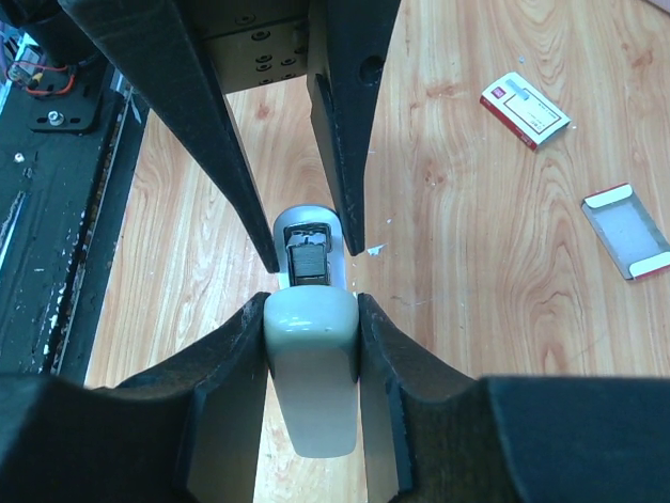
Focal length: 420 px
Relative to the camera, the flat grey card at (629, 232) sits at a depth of 32 cm.
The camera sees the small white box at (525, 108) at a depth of 36 cm.
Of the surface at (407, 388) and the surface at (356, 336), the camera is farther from the surface at (356, 336).
